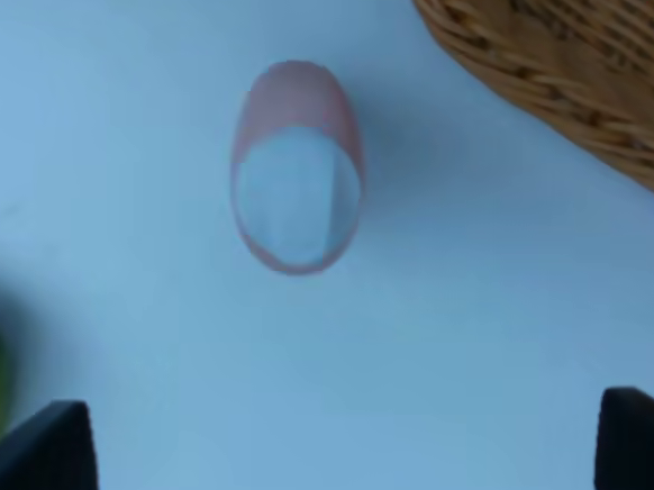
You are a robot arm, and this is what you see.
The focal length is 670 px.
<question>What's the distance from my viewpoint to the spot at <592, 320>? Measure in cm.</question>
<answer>29 centimetres</answer>
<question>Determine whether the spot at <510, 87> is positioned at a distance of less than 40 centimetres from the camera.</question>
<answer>Yep</answer>
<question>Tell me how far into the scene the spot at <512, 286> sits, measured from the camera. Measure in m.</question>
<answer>0.28 metres</answer>
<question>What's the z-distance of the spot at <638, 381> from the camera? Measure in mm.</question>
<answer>297 millimetres</answer>
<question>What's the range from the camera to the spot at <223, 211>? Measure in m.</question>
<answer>0.26 metres</answer>
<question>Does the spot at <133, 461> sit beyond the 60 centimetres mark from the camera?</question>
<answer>Nope</answer>
